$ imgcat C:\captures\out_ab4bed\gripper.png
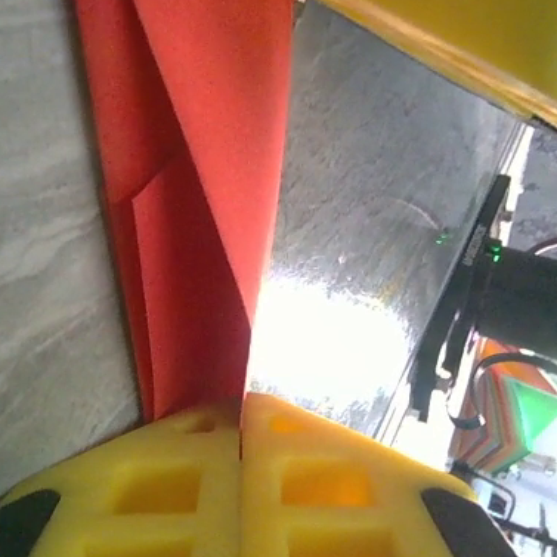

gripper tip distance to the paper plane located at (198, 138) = 2.0 inches.
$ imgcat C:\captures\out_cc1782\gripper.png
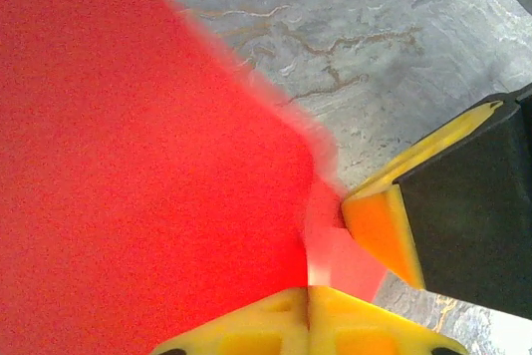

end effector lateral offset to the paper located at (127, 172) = Left by 2.1 inches.
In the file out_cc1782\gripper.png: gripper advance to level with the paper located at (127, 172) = 1.3 inches.
